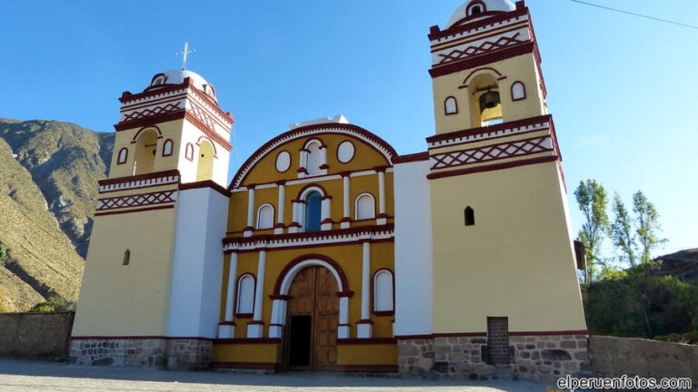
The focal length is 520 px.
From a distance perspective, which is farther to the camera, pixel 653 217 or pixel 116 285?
pixel 653 217

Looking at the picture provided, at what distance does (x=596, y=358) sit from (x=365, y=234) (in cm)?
648

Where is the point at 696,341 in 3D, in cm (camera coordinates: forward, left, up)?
(1316, -880, -369)

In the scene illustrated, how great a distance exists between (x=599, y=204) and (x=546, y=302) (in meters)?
25.3

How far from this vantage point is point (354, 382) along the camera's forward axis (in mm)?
11180

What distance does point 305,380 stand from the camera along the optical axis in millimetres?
11477

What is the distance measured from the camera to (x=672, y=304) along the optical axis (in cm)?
2445

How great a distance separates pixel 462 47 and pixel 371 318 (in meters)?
7.93

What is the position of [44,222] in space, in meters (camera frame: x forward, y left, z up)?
(58.94, 34.47, -3.04)

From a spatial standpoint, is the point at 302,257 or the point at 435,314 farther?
the point at 302,257

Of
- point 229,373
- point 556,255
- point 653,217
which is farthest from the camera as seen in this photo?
point 653,217

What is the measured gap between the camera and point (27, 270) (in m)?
44.4

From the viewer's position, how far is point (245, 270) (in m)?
15.8

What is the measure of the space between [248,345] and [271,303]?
131cm

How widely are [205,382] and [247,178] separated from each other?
26.5 feet

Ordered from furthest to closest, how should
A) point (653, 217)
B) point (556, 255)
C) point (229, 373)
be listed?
point (653, 217)
point (229, 373)
point (556, 255)

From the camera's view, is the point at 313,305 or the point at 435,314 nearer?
the point at 435,314

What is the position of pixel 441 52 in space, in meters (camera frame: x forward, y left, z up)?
(14.89, -2.64, 4.13)

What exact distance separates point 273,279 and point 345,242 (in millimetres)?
2492

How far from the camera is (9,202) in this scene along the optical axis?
53625mm

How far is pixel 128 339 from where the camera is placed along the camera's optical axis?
14922 millimetres

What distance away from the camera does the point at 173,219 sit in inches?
628

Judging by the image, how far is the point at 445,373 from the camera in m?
11.7
